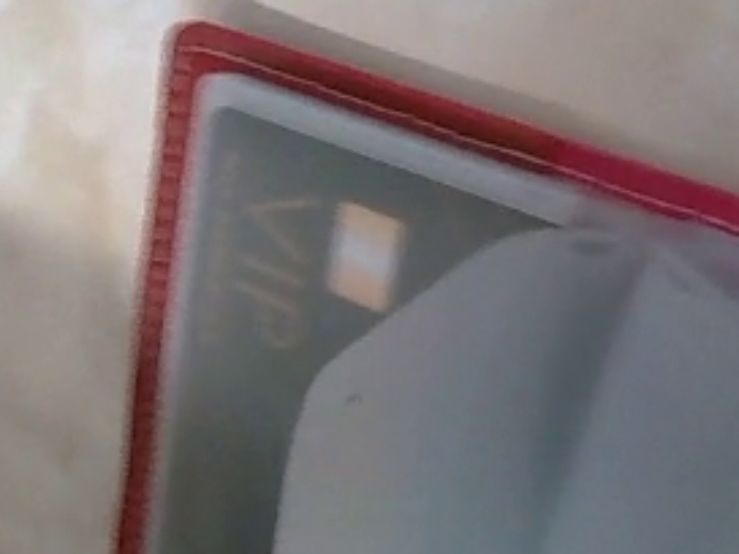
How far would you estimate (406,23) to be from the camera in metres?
0.126

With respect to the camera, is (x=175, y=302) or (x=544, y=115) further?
(x=175, y=302)

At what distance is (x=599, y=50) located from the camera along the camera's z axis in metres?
0.110

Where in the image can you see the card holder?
(164, 340)

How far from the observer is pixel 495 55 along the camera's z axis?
11.8cm

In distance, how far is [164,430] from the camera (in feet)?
0.494

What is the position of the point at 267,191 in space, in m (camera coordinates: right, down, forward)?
(-0.012, -0.010, 0.131)

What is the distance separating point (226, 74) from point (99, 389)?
6.6cm

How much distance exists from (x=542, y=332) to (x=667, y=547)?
25 mm

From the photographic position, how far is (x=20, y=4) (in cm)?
17.6

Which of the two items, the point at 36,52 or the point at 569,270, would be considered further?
the point at 36,52

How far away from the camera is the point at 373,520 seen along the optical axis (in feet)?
0.417

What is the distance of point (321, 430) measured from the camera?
0.130 meters

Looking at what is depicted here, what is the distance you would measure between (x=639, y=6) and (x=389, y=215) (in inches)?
1.35

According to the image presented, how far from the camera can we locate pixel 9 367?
194 millimetres

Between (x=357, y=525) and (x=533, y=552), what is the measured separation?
2.5 cm

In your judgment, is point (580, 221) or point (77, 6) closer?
point (580, 221)

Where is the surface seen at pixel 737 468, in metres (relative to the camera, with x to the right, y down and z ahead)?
(0.034, 0.018, 0.096)
